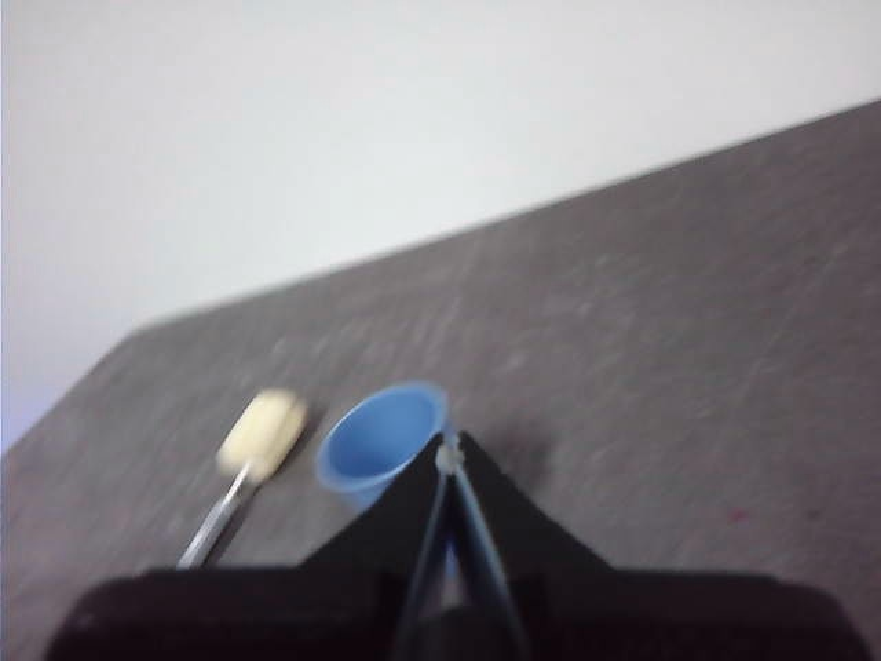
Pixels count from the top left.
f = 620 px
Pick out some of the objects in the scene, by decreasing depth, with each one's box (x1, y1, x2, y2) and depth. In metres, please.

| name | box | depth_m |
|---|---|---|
| brush with metal handle | [178, 390, 307, 569] | 0.564 |
| blue cup | [315, 381, 452, 511] | 0.406 |

